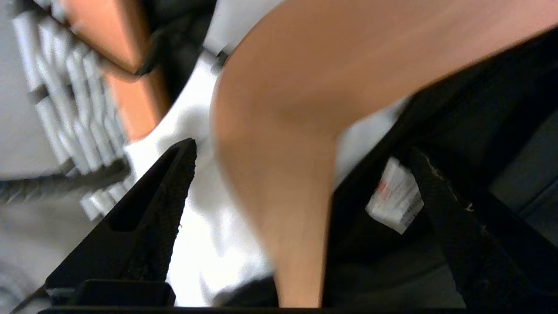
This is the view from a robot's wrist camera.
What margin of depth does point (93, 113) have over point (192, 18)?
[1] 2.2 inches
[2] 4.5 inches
1
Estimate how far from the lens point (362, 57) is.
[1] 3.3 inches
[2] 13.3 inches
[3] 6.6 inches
1
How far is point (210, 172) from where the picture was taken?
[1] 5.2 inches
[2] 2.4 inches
1
